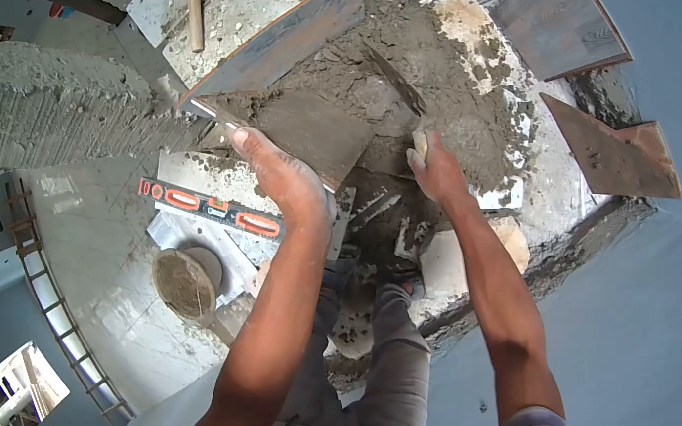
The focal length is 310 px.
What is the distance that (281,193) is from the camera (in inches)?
10.48

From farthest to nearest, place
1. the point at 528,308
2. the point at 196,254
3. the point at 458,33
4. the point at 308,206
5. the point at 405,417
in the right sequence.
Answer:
the point at 196,254 → the point at 458,33 → the point at 405,417 → the point at 528,308 → the point at 308,206

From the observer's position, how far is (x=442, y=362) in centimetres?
82.1

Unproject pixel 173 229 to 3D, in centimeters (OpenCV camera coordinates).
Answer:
(-65.1, 5.4, 105.2)

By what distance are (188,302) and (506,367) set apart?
3.390 feet

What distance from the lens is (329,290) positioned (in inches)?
40.47

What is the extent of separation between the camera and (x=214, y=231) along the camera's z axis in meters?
1.017

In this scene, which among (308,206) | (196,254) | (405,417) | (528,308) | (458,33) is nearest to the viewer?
(308,206)

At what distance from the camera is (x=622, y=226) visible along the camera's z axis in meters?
0.654

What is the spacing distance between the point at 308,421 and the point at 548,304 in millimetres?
730

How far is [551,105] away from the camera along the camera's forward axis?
2.502 feet

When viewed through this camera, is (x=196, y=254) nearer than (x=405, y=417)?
No

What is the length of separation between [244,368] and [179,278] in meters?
0.902

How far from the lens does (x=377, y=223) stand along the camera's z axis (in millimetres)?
975

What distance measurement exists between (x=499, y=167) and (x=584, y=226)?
522mm

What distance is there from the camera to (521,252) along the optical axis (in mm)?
779

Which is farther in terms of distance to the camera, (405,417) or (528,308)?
(405,417)

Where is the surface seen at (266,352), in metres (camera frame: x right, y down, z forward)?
(-0.074, 0.137, 0.270)

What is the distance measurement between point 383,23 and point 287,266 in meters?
0.591

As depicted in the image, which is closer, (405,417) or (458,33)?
(405,417)

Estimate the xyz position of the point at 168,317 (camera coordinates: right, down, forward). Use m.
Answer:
(-1.891, 1.103, 2.794)

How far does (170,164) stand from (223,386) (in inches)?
29.92

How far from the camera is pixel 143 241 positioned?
277.5 cm
